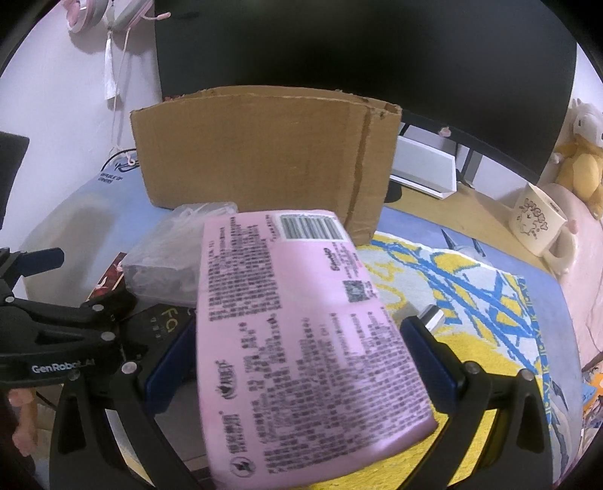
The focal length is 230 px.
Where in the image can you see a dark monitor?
(358, 45)

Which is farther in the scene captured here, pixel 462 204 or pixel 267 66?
pixel 462 204

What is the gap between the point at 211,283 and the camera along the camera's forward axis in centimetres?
7.4

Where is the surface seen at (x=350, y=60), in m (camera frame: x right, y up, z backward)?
(0.057, 0.215, -0.192)

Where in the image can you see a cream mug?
[535,222]

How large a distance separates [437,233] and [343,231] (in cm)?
16.8

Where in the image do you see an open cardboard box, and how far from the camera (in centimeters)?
(256,151), 13.9 centimeters

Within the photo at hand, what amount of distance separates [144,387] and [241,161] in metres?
0.14

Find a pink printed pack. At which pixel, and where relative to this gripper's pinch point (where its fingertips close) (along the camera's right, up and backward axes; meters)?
[298, 320], offset (-0.002, 0.016, 0.063)

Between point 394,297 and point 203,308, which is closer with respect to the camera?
point 203,308

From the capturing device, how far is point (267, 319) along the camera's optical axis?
0.07 meters

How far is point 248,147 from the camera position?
13.8cm

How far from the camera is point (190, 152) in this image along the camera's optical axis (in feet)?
0.49

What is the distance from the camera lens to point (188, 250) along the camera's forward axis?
0.12m

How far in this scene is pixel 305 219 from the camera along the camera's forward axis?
0.337ft

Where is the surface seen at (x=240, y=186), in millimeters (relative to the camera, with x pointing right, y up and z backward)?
(-44, 47, -162)

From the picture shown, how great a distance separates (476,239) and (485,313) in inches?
4.65

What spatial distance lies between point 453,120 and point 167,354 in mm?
324

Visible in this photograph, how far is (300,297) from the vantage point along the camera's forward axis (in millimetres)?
73

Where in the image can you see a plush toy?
[580, 151]

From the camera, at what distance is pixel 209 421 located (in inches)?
1.72
